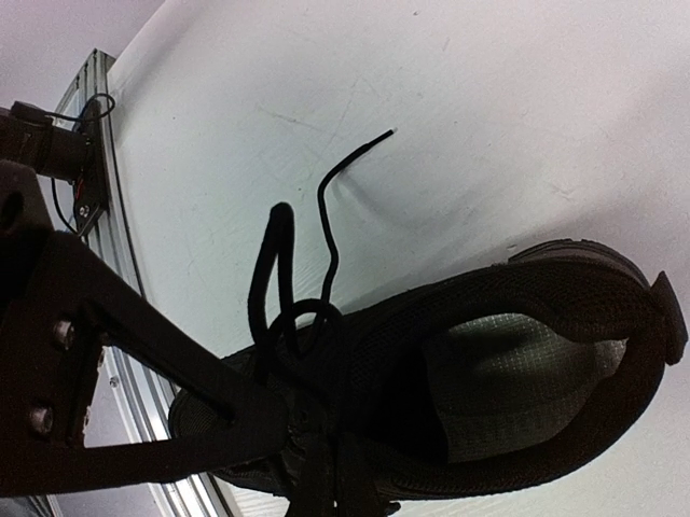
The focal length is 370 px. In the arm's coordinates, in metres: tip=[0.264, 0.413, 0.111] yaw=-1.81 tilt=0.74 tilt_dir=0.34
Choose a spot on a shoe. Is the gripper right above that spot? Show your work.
Shoe: at (444, 376)
Going straight down, the gripper lands at: (345, 444)
Offset right in the image ~ 0.014 m
Offset up in the image ~ 0.009 m
Image right, in the arm's axes = (cos(yaw), sin(yaw)) = (cos(-1.81), sin(-1.81)) = (-0.237, -0.972)
Image up, in the arm's axes = (-sin(yaw), cos(yaw)) = (0.972, -0.237)
Move = offset right * image right + offset up * image up = 0.014 * (-0.237, -0.972) + 0.009 * (0.972, -0.237) = (0.005, -0.016) m
New position = tip + move = (0.264, 0.413) + (0.005, -0.016) = (0.269, 0.397) m
Length of the move = sqrt(0.005**2 + (-0.016)**2) = 0.017 m
Lined up (within 0.02 m)? 0.017 < 0.02, so yes
